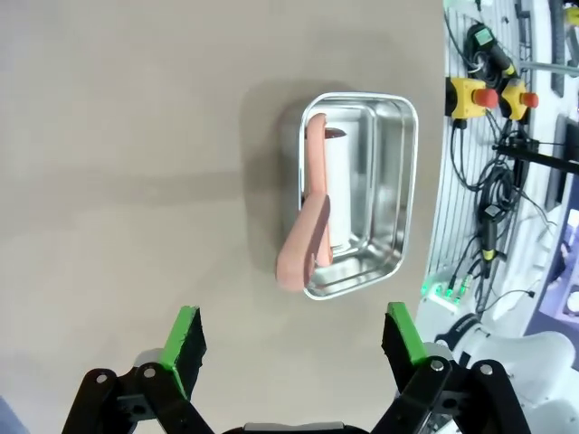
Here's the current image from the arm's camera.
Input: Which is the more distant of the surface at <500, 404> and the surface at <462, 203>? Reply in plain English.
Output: The surface at <462, 203>.
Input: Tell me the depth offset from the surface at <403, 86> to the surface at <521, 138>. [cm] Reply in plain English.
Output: The surface at <521, 138> is farther by 37.3 cm.
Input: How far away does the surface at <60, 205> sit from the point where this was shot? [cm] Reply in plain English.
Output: Looks like 22.2 cm.
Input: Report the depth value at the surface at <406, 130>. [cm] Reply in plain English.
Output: Close to 29.3 cm.
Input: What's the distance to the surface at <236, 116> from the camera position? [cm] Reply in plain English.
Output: The camera is 26.7 cm from the surface at <236, 116>.
